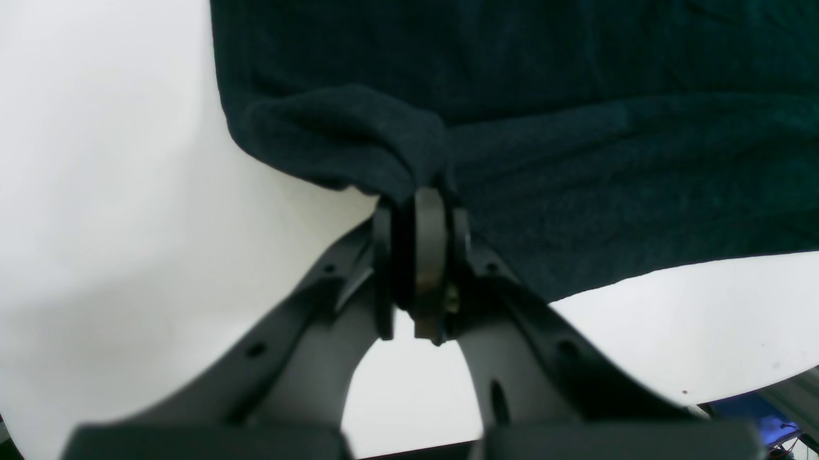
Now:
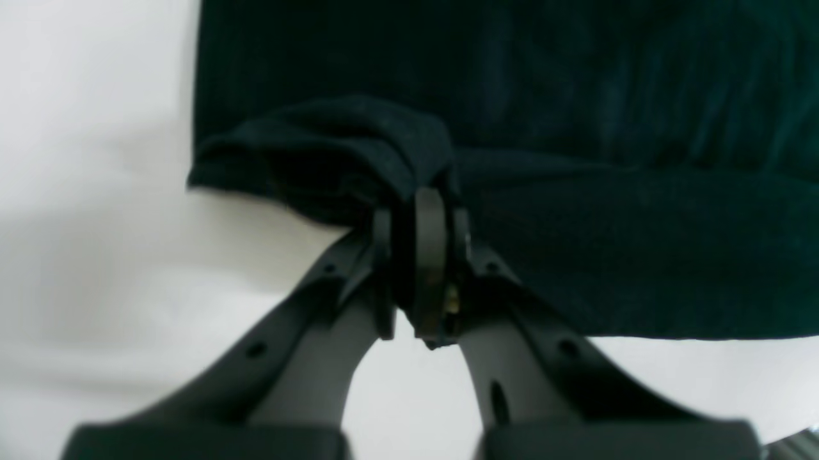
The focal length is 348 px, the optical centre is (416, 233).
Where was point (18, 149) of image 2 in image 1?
[44, 231]
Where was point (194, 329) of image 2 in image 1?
[191, 350]
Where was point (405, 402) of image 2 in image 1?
[375, 387]
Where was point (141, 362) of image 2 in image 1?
[158, 385]
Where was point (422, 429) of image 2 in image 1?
[396, 411]
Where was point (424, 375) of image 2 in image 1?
[385, 360]
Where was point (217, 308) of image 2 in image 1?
[204, 328]
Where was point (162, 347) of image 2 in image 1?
[171, 369]
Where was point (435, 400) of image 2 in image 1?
[400, 382]
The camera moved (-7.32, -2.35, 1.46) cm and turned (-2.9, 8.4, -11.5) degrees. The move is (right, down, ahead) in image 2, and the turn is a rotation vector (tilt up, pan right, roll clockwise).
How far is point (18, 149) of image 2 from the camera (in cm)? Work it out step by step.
Same point in image 1: (44, 231)
Lens distortion: too large to triangulate
Estimated depth ~ 18.7 cm
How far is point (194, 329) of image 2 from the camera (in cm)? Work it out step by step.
Same point in image 1: (191, 350)
Lens distortion: small
With the camera's turn undone = (191, 350) rotated by (2.9, -8.4, 11.5) degrees = (94, 286)
Shift in x = 94 - 194 = -100 px
Pixels from centre = 94 - 416 = -322 px
Depth = (focal length * move right - pixels from centre * move ahead) / shift = (348 * (-7.32) - (-322) * 1.46) / (-100) = (-2547.36 - (-470.12)) / (-100) = -2077.24 / (-100) = 20.8 cm
